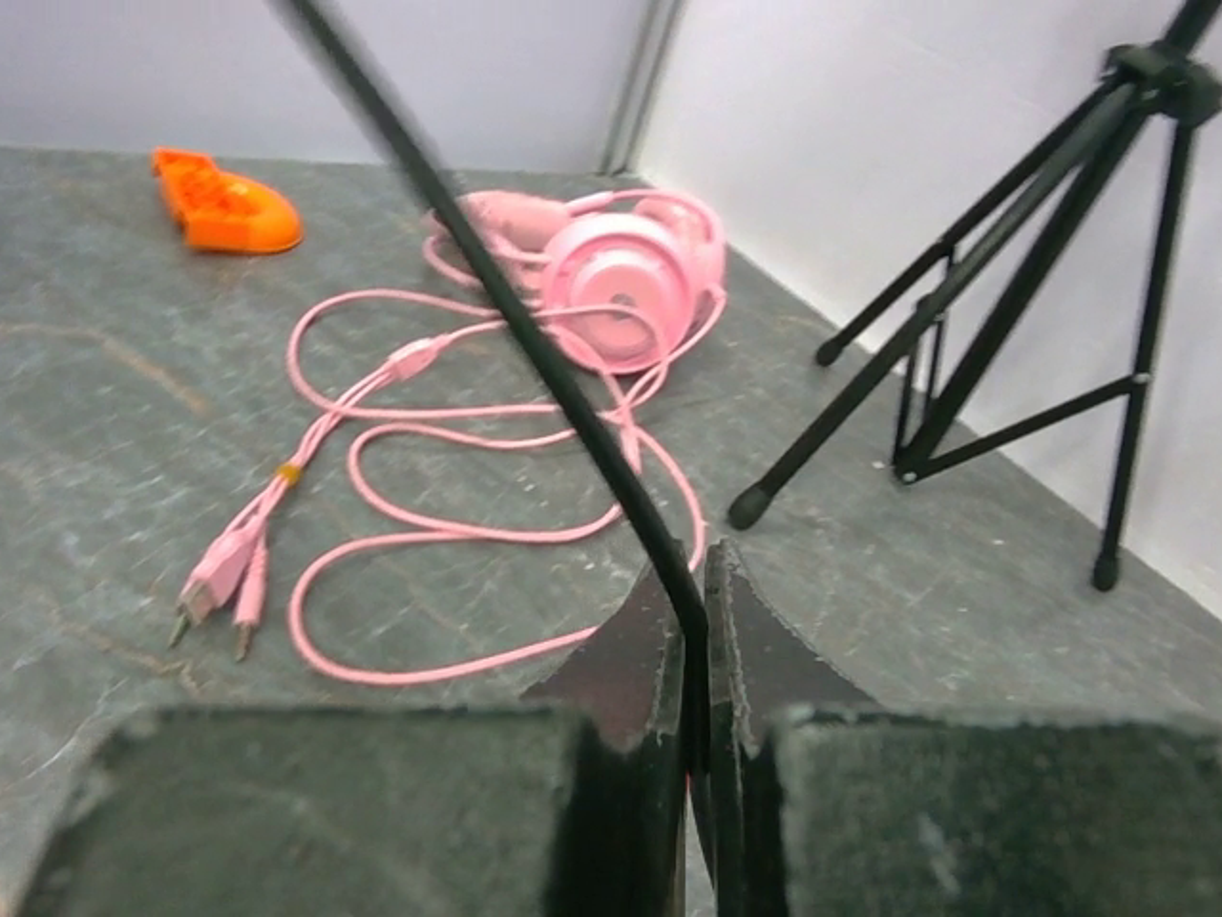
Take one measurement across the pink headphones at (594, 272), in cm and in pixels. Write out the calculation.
Actual size ~ 11.5 cm
Edge pixels: (594, 196), (596, 372)
Size in the image = sqrt((596 - 594)**2 + (372 - 196)**2) = 176 px
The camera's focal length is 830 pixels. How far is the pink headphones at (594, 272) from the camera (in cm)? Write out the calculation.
Distance = focal length * actual size / size in the image = 830 * 11.5 / 176 = 54.2 cm
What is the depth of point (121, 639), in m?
0.298
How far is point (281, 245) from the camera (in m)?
0.536
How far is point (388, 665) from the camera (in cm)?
32.8
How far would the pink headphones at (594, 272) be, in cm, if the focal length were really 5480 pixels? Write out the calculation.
Distance = focal length * actual size / size in the image = 5480 * 11.5 / 176 = 358.1 cm
